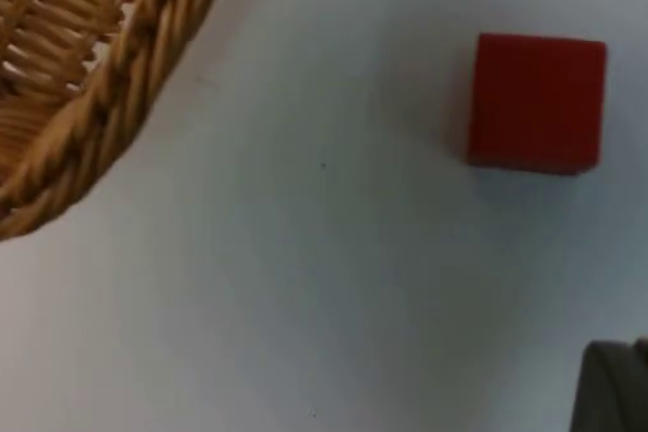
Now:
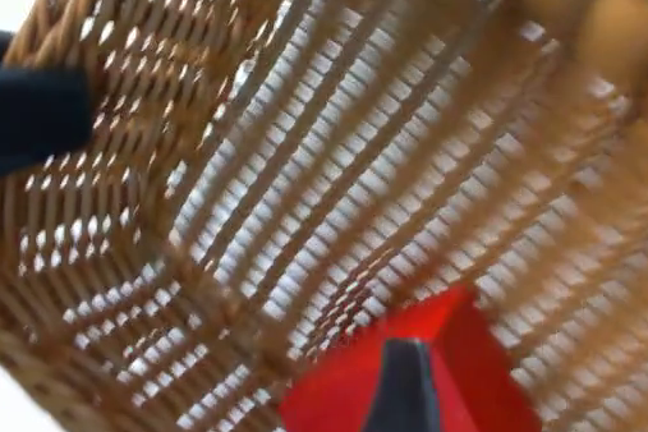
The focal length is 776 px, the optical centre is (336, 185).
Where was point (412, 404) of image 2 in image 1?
on the gripper
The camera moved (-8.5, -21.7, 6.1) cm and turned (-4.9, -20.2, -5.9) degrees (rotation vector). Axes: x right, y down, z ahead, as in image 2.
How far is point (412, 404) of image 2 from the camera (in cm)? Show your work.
Match in image 1: it moves with the camera, so can't triangulate
Depth by eye ~ 9.5 cm
